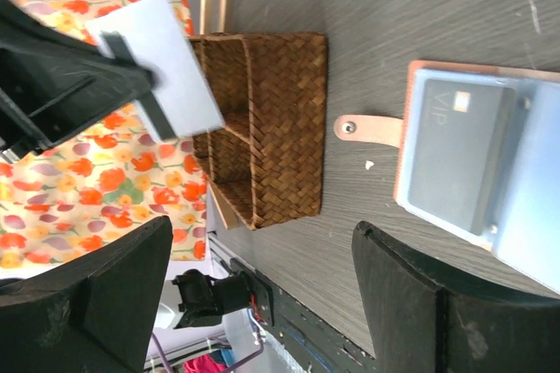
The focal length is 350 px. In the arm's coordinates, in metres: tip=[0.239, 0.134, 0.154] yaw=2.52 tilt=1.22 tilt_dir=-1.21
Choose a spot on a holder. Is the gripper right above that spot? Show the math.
Holder: at (546, 185)
Going straight down, the gripper lands at: (469, 183)
Gap right in the picture ≈ 0.038 m
Gap up in the picture ≈ 0.010 m
Picture right, in the arm's axes = (cos(yaw), sin(yaw)) = (cos(2.52), sin(2.52)) = (-0.813, 0.582)
Picture up, in the arm's axes = (-sin(yaw), cos(yaw)) = (-0.582, -0.813)
Move = gap right * picture right + gap up * picture up = 0.038 * (-0.813, 0.582) + 0.010 * (-0.582, -0.813) = (-0.037, 0.014) m
Target = tip + move = (0.239, 0.134) + (-0.037, 0.014) = (0.202, 0.148) m
Length of the move = sqrt((-0.037)^2 + 0.014^2) = 0.040 m
Lined up (within 0.02 m)? 0.040 >= 0.02, so no
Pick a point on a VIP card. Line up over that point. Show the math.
VIP card: at (457, 153)
Going straight down, the gripper lands at: (469, 183)
Gap right in the picture ≈ -0.010 m
Gap up in the picture ≈ 0.015 m
Picture right, in the arm's axes = (cos(yaw), sin(yaw)) = (cos(2.52), sin(2.52)) = (-0.813, 0.582)
Picture up, in the arm's axes = (-sin(yaw), cos(yaw)) = (-0.582, -0.813)
Move = gap right * picture right + gap up * picture up = -0.010 * (-0.813, 0.582) + 0.015 * (-0.582, -0.813) = (-0.001, -0.018) m
Target = tip + move = (0.239, 0.134) + (-0.001, -0.018) = (0.238, 0.116) m
Length of the move = sqrt((-0.001)^2 + (-0.018)^2) = 0.018 m
Lined up already (within 0.02 m)? 0.018 < 0.02, so yes
